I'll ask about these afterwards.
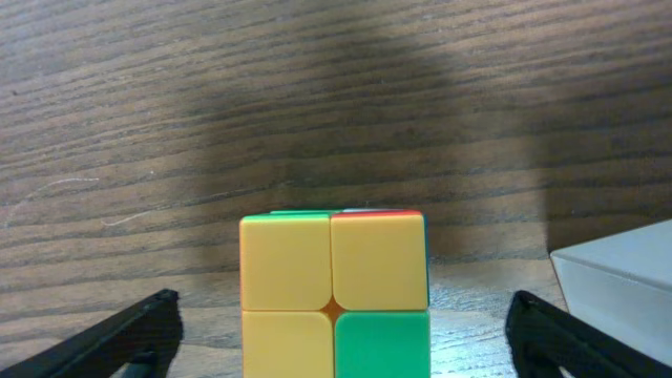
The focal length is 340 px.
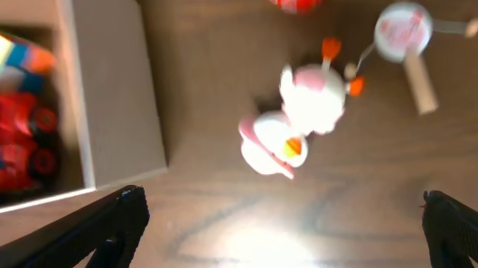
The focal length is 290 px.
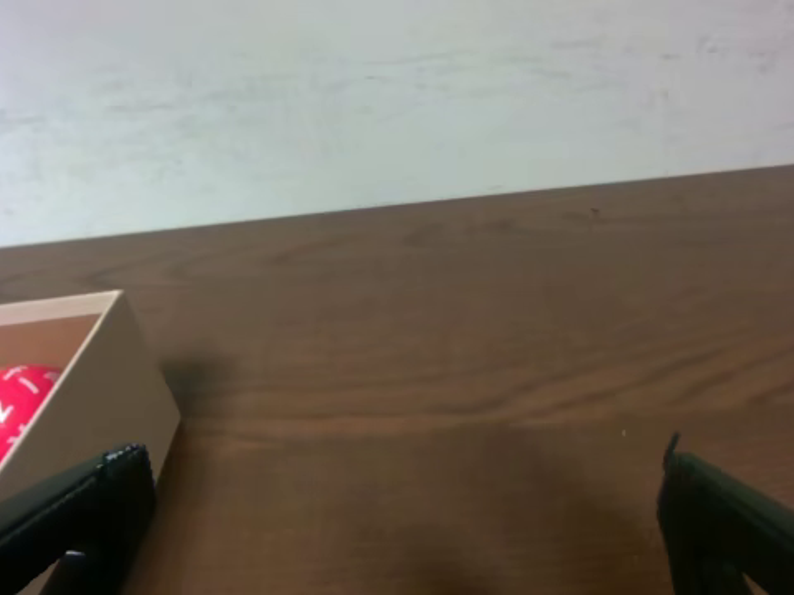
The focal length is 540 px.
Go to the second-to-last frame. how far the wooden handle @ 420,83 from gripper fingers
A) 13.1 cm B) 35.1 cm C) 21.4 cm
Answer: C
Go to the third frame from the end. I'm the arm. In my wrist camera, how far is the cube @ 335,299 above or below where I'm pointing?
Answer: 0.8 cm up
